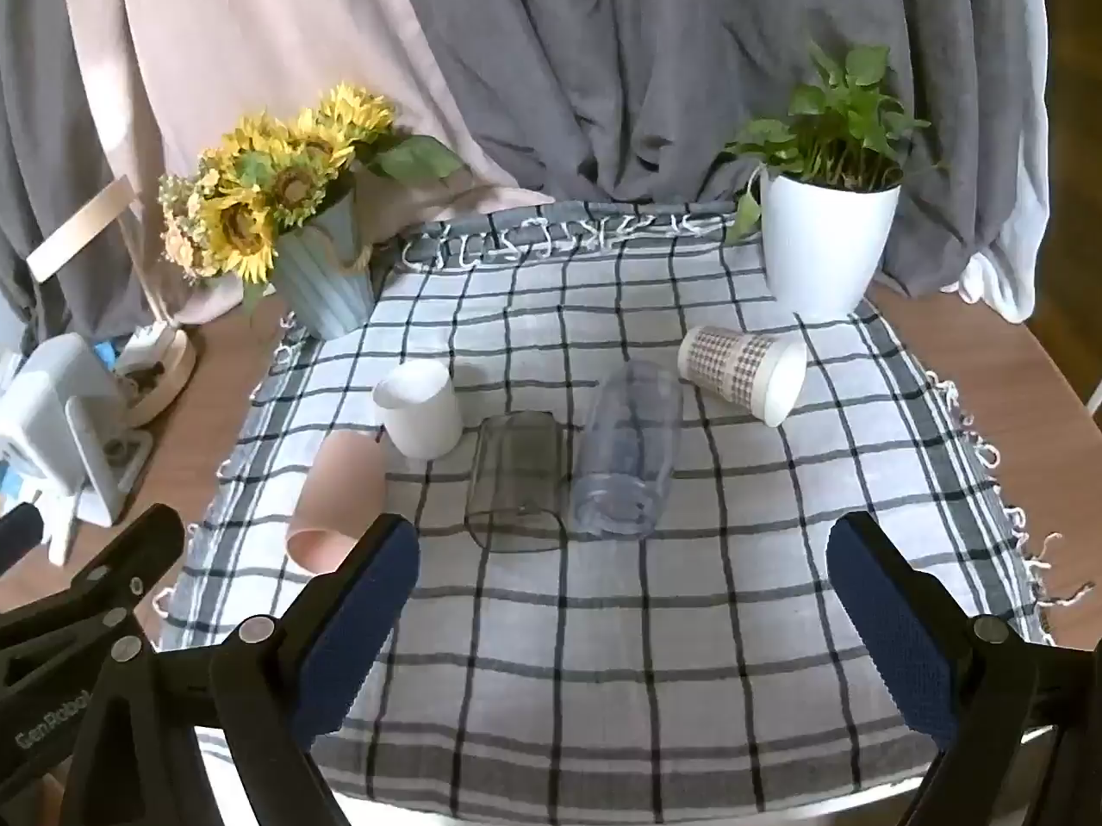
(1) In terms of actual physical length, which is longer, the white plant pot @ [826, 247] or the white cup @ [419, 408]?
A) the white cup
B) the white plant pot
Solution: B)
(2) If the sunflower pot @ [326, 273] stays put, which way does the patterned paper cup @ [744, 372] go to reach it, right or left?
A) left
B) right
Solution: A)
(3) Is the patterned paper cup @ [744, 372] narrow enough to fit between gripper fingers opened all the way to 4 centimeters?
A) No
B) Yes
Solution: A)
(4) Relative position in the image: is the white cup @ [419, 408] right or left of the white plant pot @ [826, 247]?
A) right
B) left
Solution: B)
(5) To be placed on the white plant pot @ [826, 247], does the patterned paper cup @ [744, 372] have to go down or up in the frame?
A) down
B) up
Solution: B)
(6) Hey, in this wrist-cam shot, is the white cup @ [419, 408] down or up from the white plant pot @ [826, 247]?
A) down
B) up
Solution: A)
